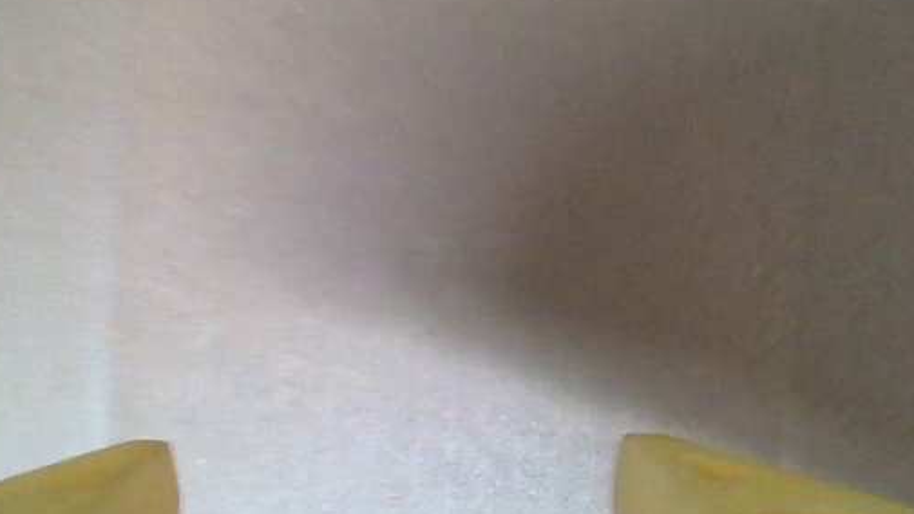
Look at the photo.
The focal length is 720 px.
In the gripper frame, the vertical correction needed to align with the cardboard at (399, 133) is 2 centimeters up.
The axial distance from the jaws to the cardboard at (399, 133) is 7 centimeters.
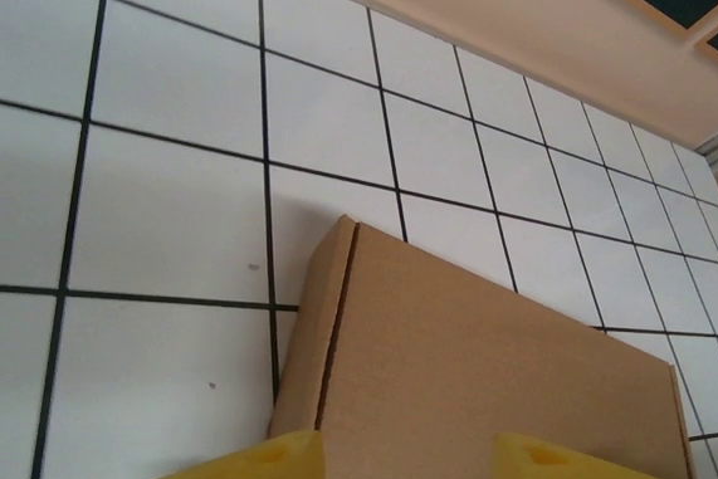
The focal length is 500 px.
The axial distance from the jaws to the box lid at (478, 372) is 15 centimeters.
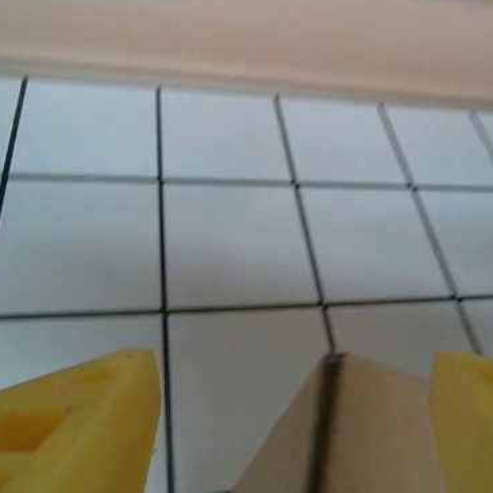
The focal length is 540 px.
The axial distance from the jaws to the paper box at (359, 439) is 3 centimeters.
